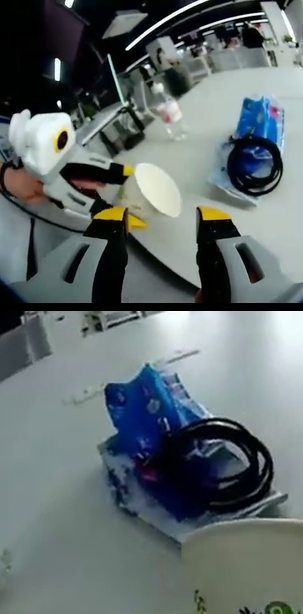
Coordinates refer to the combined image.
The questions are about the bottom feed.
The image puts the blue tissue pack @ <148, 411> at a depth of 324 mm.
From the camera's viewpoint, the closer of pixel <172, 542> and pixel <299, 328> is pixel <172, 542>.
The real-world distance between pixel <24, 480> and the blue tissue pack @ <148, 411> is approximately 209 mm.
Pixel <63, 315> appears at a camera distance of 2869 mm.
